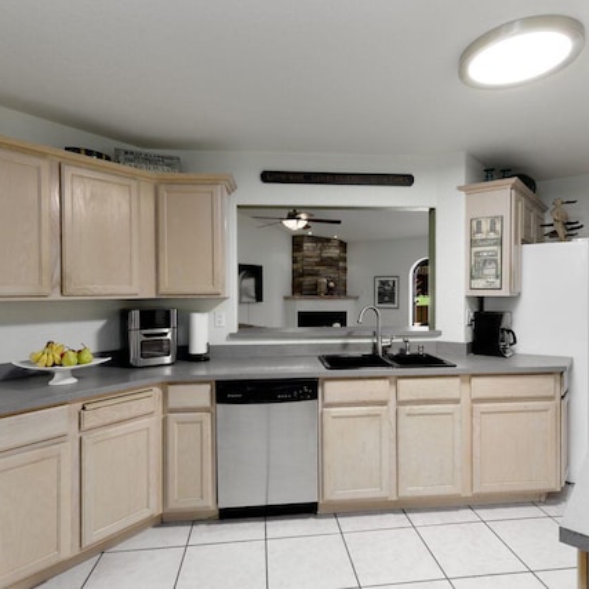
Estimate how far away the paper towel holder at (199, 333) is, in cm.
272.9
